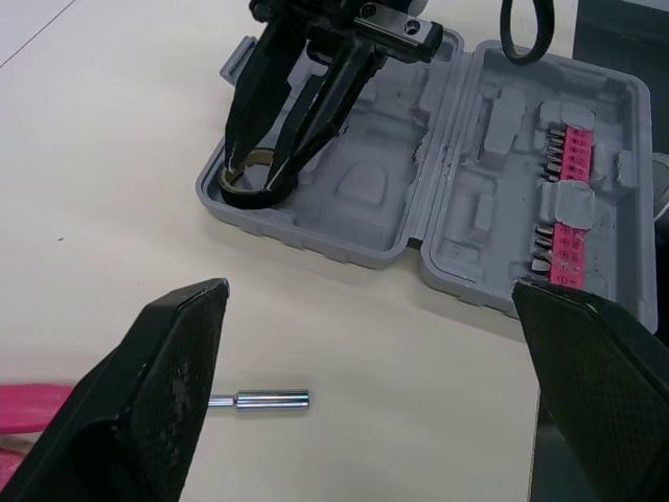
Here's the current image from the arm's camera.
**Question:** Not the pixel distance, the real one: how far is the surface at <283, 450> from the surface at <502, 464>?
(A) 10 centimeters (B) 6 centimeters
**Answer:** (A)

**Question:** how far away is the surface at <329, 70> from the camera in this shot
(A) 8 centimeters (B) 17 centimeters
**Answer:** (B)

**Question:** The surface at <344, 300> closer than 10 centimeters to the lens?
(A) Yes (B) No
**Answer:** (B)

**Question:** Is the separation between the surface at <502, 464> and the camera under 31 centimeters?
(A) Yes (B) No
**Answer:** (A)

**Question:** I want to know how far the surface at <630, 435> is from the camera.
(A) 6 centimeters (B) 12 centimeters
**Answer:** (A)

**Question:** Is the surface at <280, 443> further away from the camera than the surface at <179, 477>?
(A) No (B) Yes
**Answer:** (B)

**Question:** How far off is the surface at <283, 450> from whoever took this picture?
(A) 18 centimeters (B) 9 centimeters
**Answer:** (A)

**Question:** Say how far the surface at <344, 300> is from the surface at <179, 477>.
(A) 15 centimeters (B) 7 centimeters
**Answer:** (A)

